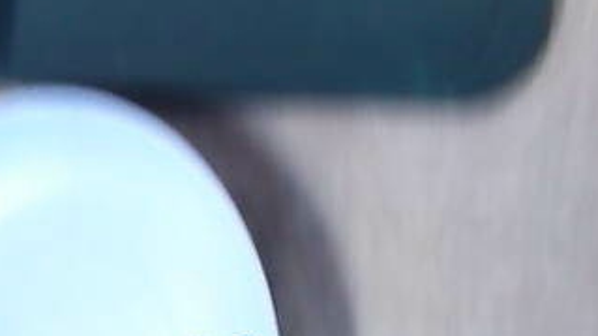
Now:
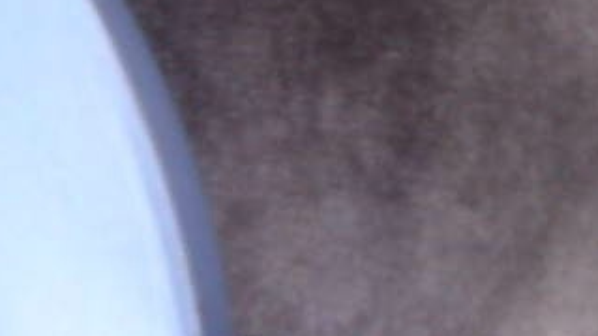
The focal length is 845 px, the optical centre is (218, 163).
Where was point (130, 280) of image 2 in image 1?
out of view
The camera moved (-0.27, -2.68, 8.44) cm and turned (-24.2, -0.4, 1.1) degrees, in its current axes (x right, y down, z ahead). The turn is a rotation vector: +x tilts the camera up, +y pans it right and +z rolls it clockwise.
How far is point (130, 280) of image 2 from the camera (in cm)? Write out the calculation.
Match in image 1: out of view, so can't triangulate
Estimated depth: about 13.7 cm
